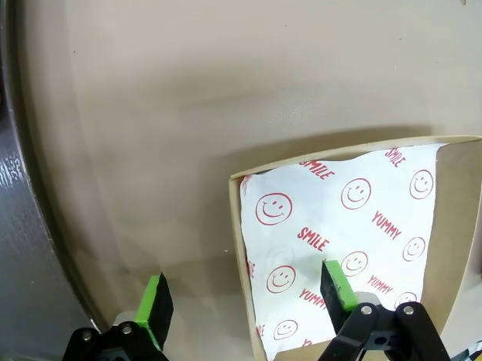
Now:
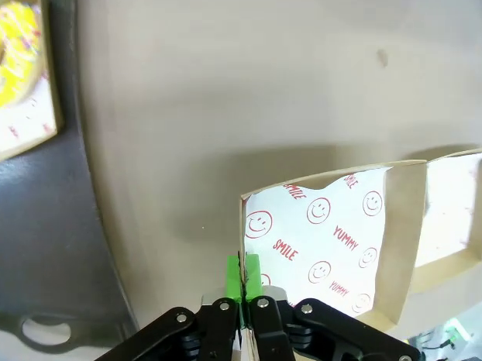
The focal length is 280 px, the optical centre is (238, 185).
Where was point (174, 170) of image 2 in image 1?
[169, 160]
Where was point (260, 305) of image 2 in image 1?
on the gripper
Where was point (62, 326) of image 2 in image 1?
out of view
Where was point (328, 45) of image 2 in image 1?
out of view
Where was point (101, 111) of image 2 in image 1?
[48, 74]
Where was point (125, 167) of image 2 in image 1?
[89, 161]
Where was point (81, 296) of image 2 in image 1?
[62, 339]
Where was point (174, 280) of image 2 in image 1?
[184, 322]
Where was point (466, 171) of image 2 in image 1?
out of view
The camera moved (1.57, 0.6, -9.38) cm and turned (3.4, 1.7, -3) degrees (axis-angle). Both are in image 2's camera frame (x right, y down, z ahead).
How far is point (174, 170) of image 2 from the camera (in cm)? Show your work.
Same point in image 1: (169, 160)
Lens distortion: small
With the camera's turn undone = (169, 160) rotated by (-3.4, -1.7, 3) degrees = (161, 173)
Disparity in x = 161 - 174 = -13 px
Pixels from centre = 161 - 238 = -77 px
Depth = (focal length × move right - pixels from centre × move ahead) / disparity = (280 × 1.57 - (-77) × (-9.38)) / (-13) = (439.6 - 722.26) / (-13) = -282.66 / (-13) = 21.7 cm
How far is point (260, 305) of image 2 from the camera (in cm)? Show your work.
Same point in image 1: it moves with the camera, so can't triangulate
Estimated depth ≈ 9.8 cm
